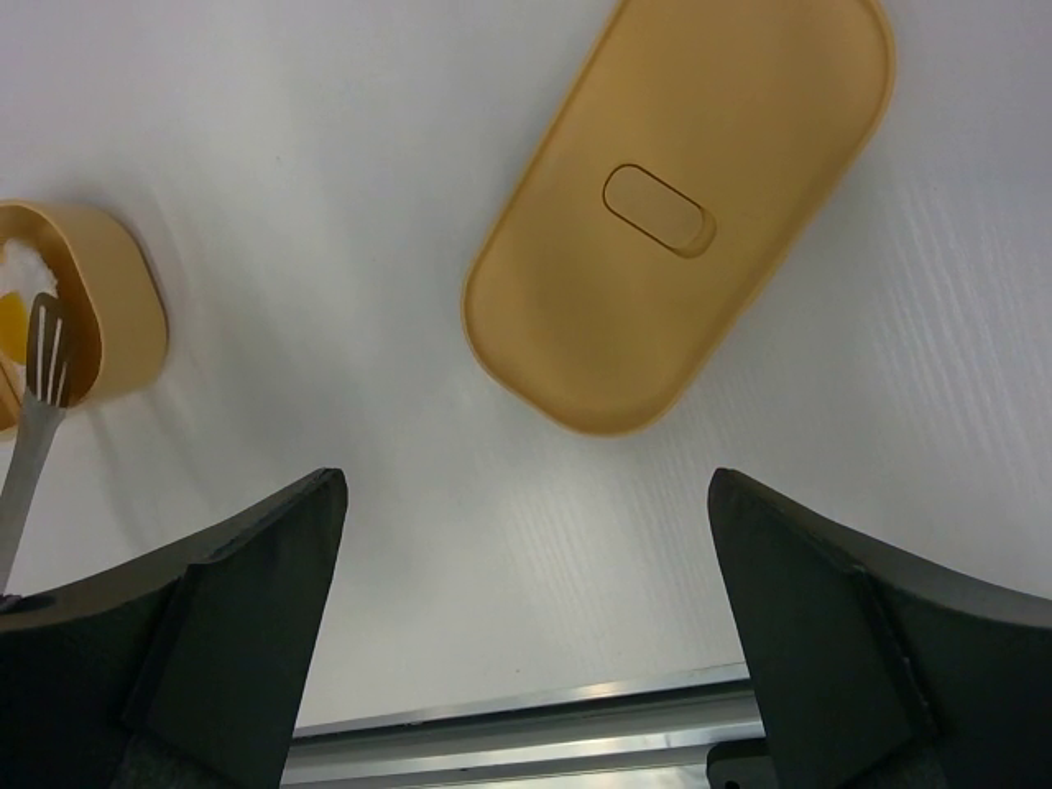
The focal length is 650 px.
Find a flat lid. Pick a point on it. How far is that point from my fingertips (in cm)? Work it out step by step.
Where the fingertips would meet: pixel (524, 485), depth: about 14.9 cm
Flat lid: pixel (682, 216), depth: about 24.4 cm
Ahead = object depth - fingertip depth = 24.4 - 14.9 = 9.5 cm
Right of the fingertips: about 5.9 cm
Down from the fingertips: about -9.0 cm
Straight-line distance = sqrt(ahead^2 + right^2 + down^2) = sqrt(9.5^2 + 5.9^2 + (-9.0)^2) = 14.4 cm
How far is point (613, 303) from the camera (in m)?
0.259
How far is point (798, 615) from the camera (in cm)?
10.2
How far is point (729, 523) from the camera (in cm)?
13.6
